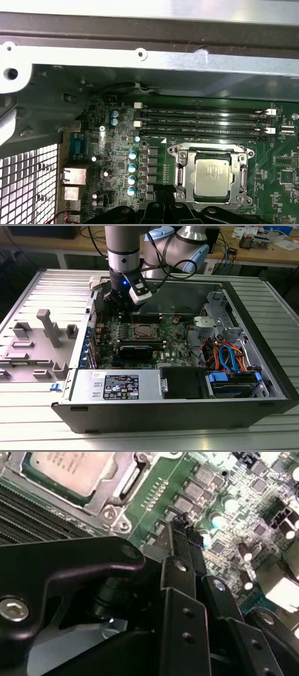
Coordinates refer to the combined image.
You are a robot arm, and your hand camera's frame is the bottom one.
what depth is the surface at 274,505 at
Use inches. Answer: 8.2 in
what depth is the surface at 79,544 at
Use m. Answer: 0.103 m
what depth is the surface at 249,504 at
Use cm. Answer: 20.7 cm
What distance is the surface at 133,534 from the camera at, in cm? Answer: 22.0 cm
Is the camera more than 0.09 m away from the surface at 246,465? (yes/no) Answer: Yes
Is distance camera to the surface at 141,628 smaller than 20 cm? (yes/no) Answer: Yes
